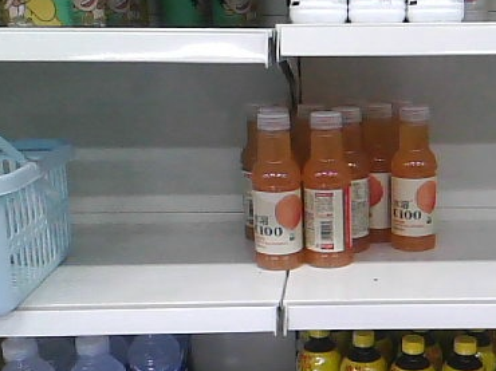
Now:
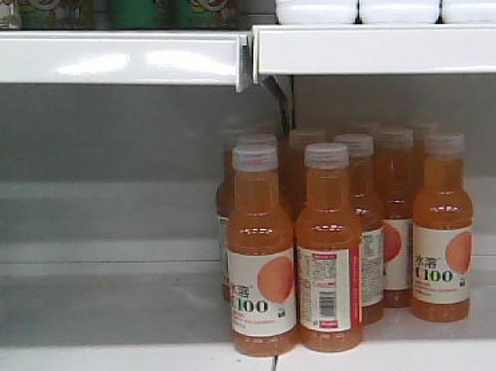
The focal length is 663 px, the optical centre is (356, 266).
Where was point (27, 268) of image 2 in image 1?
[89, 217]
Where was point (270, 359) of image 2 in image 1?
[283, 272]
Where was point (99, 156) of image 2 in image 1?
[148, 127]
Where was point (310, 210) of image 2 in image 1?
[313, 160]
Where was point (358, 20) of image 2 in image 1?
[348, 20]
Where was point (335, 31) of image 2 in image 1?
[332, 28]
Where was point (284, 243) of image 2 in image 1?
[294, 184]
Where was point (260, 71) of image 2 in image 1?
[281, 55]
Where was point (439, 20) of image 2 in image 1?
[405, 20]
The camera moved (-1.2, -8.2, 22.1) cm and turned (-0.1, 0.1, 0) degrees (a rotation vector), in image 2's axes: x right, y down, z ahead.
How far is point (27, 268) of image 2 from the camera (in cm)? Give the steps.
Same point in image 1: (89, 217)
Lens distortion: small
Corrected for the turn = (89, 217) rotated by (0.1, -0.1, 0) degrees = (88, 216)
Shift in x = 88 - 27 = 61 px
Pixels from centre = 88 - 356 = -268 px
Depth = (focal length · move right - pixels from centre · move ahead) / shift = (663 · (-1.2) - (-268) · 22.1) / 61 = (-795.6 - (-5922.8)) / 61 = 5127.2 / 61 = 84.1 cm
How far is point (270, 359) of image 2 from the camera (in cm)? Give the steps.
Same point in image 1: (283, 272)
Lens distortion: small
Corrected for the turn = (283, 272) rotated by (0.1, -0.1, 0) degrees = (282, 271)
Shift in y = 271 - 359 = -88 px
Pixels from centre = 271 - 266 = 5 px
Depth = (focal length · move down - pixels from centre · move ahead) / shift = (663 · (-8.2) - 5 · 22.1) / (-88) = (-5436.6 - 110.5) / (-88) = -5547.1 / (-88) = 63.0 cm
